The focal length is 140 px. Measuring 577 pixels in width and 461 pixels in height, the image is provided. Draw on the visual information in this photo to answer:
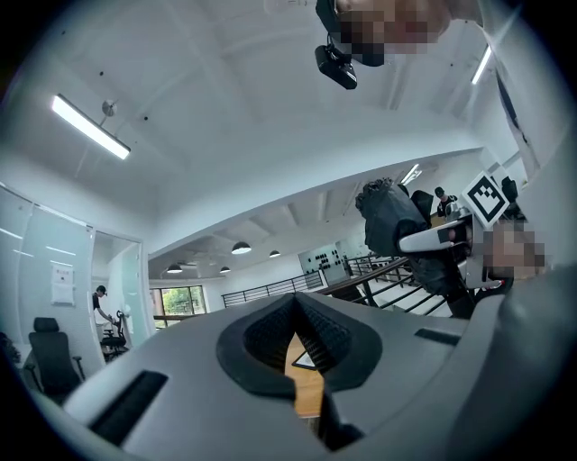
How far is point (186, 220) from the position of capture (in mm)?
1944

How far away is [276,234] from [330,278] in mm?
4315

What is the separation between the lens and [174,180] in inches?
88.71

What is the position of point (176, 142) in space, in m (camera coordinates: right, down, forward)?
(-1.917, -1.468, 1.658)

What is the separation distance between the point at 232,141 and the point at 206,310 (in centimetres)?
839.1

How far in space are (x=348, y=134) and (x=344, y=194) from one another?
3.998m

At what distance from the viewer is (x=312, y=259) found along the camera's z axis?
8361 millimetres

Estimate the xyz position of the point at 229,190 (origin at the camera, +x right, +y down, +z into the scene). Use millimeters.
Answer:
(-910, -589, 1906)

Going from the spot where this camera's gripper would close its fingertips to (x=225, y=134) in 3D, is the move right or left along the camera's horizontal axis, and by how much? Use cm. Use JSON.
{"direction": "left", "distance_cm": 110.6}

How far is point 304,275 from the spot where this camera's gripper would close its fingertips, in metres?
7.877

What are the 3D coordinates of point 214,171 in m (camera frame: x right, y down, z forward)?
(-1.308, -1.003, 2.067)

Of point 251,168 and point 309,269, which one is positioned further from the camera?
point 309,269

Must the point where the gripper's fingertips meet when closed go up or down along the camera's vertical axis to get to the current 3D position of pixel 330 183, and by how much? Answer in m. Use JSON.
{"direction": "up", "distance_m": 0.657}

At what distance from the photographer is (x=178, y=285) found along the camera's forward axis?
191.11 inches

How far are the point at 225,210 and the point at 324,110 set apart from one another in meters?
2.391

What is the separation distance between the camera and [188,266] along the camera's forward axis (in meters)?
4.621

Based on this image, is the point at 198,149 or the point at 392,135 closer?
the point at 392,135

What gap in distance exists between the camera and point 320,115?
192.5 cm

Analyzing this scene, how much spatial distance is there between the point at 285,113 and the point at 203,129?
137.3cm

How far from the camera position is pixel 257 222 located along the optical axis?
5.754 m

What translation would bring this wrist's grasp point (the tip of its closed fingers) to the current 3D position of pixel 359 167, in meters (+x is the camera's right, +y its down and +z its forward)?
(0.929, -0.888, 1.522)

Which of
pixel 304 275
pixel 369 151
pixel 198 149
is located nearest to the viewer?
pixel 369 151

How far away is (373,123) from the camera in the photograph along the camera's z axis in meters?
1.768

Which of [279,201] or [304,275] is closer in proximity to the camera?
[279,201]

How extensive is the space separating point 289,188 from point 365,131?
161.2 cm

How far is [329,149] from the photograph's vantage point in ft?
5.787

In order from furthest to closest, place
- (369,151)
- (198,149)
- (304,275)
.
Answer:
(304,275) > (198,149) > (369,151)
